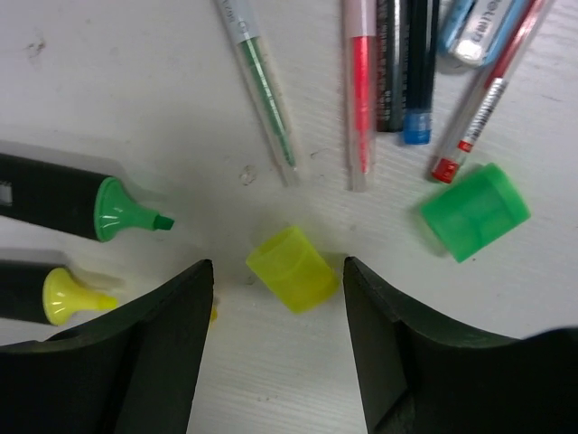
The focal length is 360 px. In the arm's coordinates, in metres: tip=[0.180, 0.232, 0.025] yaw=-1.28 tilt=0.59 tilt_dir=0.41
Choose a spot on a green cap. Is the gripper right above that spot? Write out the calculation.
Green cap: pixel (482, 207)
Going straight down, the gripper lands at: (278, 265)
Error right in the picture ≈ 0.075 m
Error up in the picture ≈ 0.029 m
Picture right, in the arm's axes = (cos(yaw), sin(yaw)) = (cos(-1.28), sin(-1.28)) = (0.287, -0.958)
Picture up, in the arm's axes = (-sin(yaw), cos(yaw)) = (0.958, 0.287)
Move = error right * picture right + error up * picture up = 0.075 * (0.287, -0.958) + 0.029 * (0.958, 0.287) = (0.049, -0.064) m
New position = tip + move = (0.180, 0.232) + (0.049, -0.064) = (0.229, 0.168) m
Distance to move = sqrt(0.049^2 + (-0.064)^2) = 0.081 m
Lined up (within 0.02 m)? 0.081 >= 0.02, so no
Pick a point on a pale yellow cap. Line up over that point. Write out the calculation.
Pale yellow cap: pixel (287, 264)
Going straight down, the gripper lands at: (278, 265)
Error right in the picture ≈ 0.004 m
Error up in the picture ≈ 0.004 m
Picture right, in the arm's axes = (cos(yaw), sin(yaw)) = (cos(-1.28), sin(-1.28)) = (0.287, -0.958)
Picture up, in the arm's axes = (-sin(yaw), cos(yaw)) = (0.958, 0.287)
Move = error right * picture right + error up * picture up = 0.004 * (0.287, -0.958) + 0.004 * (0.958, 0.287) = (0.005, -0.003) m
New position = tip + move = (0.180, 0.232) + (0.005, -0.003) = (0.185, 0.229) m
Distance to move = sqrt(0.005^2 + (-0.003)^2) = 0.006 m
Already lined up (within 0.02 m)? 0.006 < 0.02, so yes
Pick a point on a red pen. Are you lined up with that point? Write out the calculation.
Red pen: pixel (359, 95)
Going straight down, the gripper lands at: (278, 265)
Error right in the picture ≈ 0.030 m
Error up in the picture ≈ 0.067 m
Picture right, in the arm's axes = (cos(yaw), sin(yaw)) = (cos(-1.28), sin(-1.28)) = (0.287, -0.958)
Picture up, in the arm's axes = (-sin(yaw), cos(yaw)) = (0.958, 0.287)
Move = error right * picture right + error up * picture up = 0.030 * (0.287, -0.958) + 0.067 * (0.958, 0.287) = (0.073, -0.010) m
New position = tip + move = (0.180, 0.232) + (0.073, -0.010) = (0.253, 0.222) m
Distance to move = sqrt(0.073^2 + (-0.010)^2) = 0.074 m
Lined up (within 0.02 m)? 0.074 >= 0.02, so no
